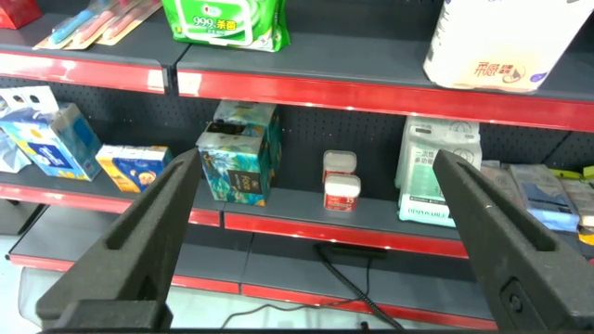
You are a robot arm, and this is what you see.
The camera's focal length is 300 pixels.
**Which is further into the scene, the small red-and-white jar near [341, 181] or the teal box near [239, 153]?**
The small red-and-white jar

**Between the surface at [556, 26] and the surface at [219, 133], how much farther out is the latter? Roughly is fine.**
Approx. 11 inches

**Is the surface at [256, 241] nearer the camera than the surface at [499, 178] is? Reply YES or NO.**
NO

